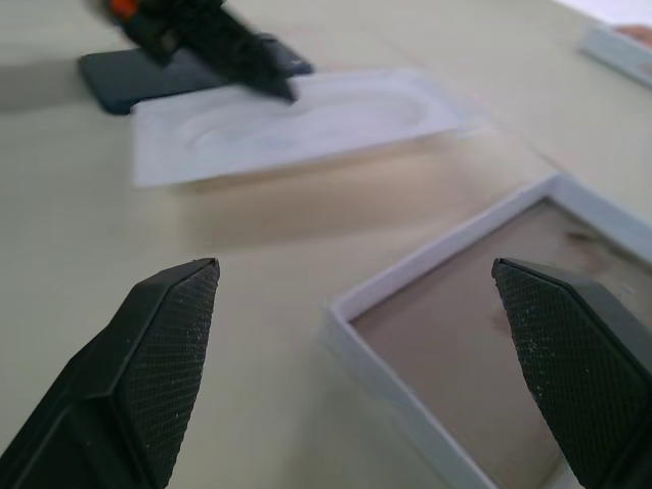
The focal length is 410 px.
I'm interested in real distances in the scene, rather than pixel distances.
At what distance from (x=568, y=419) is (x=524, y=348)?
0.019 m

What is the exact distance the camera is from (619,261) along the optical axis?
0.237 m

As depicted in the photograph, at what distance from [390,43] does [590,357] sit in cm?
42.4

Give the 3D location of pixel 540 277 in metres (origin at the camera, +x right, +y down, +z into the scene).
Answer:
(0.044, 0.007, 0.082)

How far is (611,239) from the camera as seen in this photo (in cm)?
24.9

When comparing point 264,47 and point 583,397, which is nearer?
point 583,397

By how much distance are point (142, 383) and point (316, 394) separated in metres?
0.103

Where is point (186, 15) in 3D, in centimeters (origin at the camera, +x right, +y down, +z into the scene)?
(-7.6, -12.4, 21.7)

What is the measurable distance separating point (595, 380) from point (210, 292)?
0.078 metres

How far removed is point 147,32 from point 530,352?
0.773 ft

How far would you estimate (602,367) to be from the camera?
63 mm

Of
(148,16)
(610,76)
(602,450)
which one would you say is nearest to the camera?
(602,450)

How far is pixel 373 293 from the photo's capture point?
0.187m

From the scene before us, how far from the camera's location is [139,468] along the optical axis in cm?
6.1

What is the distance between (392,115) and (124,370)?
0.798 feet

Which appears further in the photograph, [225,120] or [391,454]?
[225,120]

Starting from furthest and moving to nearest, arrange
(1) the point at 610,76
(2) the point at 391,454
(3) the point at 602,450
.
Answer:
1. (1) the point at 610,76
2. (2) the point at 391,454
3. (3) the point at 602,450

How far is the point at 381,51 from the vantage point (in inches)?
15.89

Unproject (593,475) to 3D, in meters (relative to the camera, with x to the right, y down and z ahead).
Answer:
(0.043, 0.037, 0.065)

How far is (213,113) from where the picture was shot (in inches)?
9.65

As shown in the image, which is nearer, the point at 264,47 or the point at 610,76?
the point at 264,47

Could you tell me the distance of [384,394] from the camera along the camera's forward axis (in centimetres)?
15.7

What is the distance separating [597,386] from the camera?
6.4 centimetres
